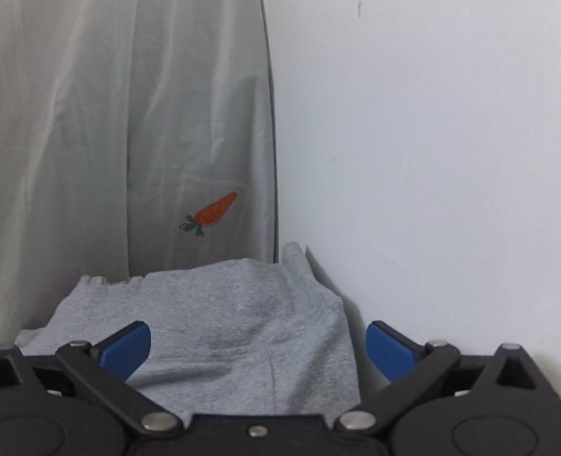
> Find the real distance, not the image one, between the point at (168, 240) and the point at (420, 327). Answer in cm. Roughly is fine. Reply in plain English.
Between the point at (168, 240) and the point at (420, 327), the distance is 27 cm.
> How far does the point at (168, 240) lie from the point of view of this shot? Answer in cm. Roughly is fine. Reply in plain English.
From the viewpoint of this photo, the point at (168, 240) is 36 cm away.
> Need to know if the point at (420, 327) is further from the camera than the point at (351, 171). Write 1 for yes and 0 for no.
0
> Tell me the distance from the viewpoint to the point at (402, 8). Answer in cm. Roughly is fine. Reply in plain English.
The camera sees the point at (402, 8) at a depth of 14 cm.
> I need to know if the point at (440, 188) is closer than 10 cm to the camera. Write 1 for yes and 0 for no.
0
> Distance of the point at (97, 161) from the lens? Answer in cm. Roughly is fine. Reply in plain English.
The estimated depth of the point at (97, 161) from the camera is 29 cm.
